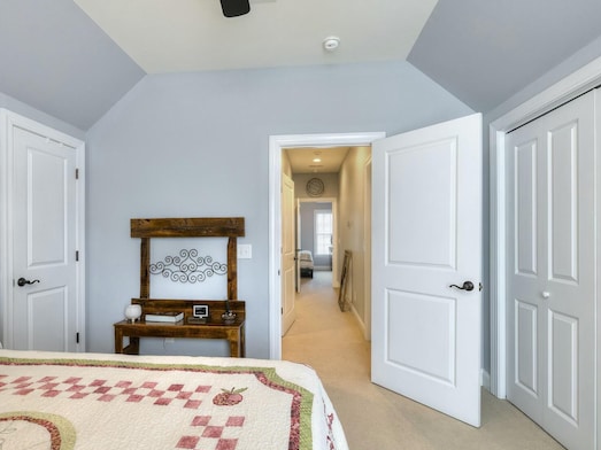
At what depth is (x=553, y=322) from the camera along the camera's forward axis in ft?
6.66

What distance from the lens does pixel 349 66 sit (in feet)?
8.88

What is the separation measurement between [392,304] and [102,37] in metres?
2.92

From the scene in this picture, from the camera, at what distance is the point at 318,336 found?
12.7 feet

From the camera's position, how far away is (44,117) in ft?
7.68

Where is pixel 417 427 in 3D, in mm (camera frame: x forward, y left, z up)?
(2082, -738, -1294)

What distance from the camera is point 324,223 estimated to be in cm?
1113

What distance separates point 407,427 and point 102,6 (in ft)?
10.8

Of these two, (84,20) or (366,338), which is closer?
(84,20)

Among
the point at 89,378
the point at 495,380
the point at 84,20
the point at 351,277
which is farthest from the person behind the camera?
the point at 351,277

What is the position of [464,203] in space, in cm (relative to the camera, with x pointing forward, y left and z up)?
(218, -107, 14)

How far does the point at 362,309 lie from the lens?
418 centimetres

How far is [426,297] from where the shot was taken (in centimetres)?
235

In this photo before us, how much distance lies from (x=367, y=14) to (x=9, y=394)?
2.70m

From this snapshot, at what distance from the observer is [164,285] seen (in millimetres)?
2709

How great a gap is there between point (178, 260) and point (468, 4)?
2.70m

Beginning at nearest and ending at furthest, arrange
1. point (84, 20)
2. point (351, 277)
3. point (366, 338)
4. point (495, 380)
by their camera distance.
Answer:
1. point (84, 20)
2. point (495, 380)
3. point (366, 338)
4. point (351, 277)

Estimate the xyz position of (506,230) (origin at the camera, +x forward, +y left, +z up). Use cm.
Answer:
(247, -151, -4)

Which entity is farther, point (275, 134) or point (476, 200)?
point (275, 134)

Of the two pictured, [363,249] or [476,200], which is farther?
[363,249]

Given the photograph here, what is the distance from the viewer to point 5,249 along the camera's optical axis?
2012mm

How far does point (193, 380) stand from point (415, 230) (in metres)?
1.83

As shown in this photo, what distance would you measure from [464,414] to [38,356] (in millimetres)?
2487
